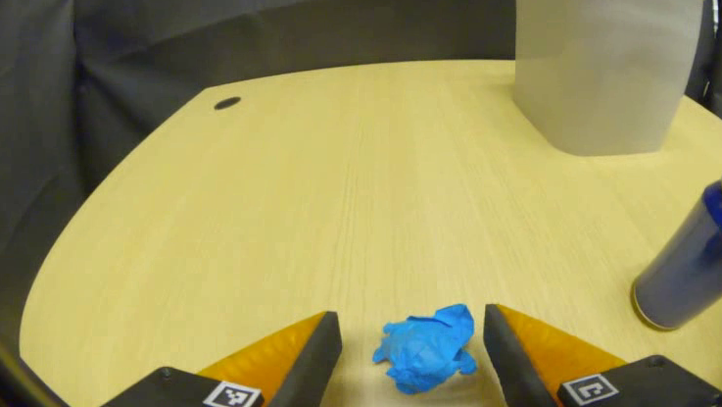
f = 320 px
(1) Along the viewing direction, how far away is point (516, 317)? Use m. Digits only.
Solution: 0.125
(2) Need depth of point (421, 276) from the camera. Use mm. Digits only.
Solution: 212
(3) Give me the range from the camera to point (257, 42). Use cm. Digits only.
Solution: 63.1
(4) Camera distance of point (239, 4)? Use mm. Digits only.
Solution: 551
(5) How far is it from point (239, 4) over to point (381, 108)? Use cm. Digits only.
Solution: 49.9
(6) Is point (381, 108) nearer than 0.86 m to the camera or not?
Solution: yes
